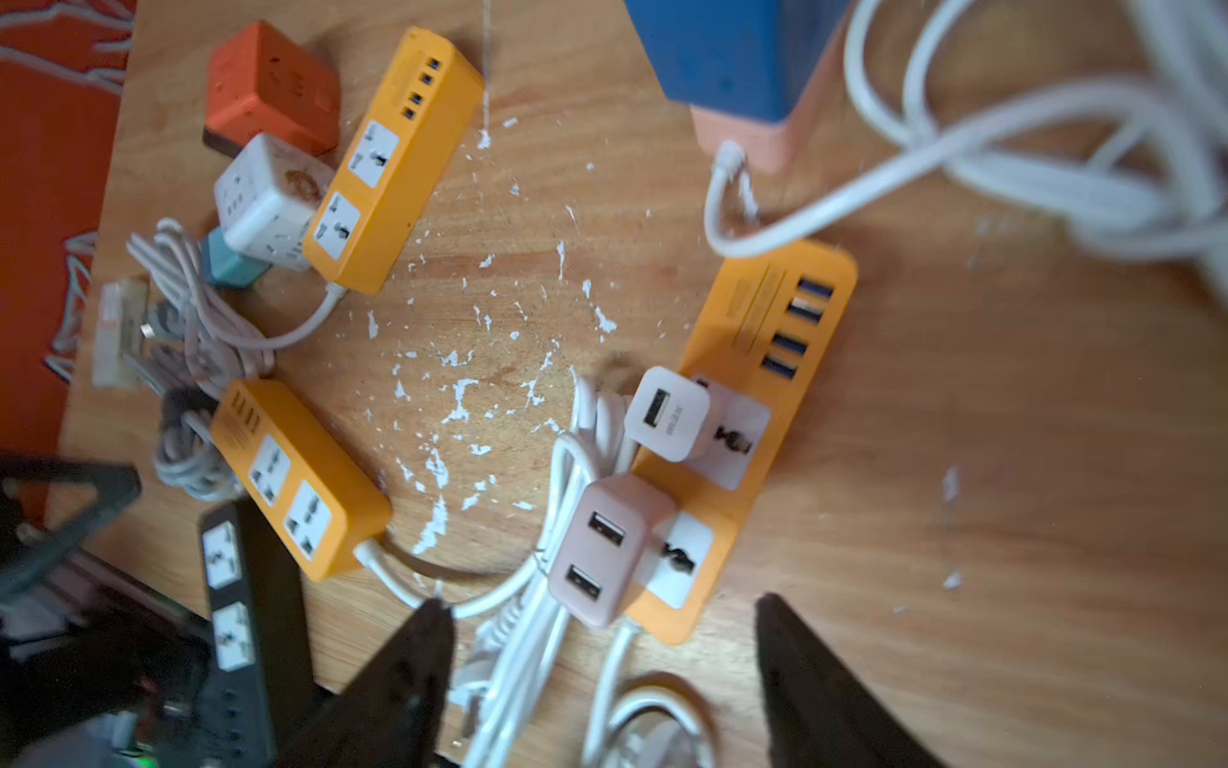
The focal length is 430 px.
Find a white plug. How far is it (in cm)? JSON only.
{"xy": [270, 187], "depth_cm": 26.8}
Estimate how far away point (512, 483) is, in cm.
23.9
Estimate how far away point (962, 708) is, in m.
0.155
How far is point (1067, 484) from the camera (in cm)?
14.9
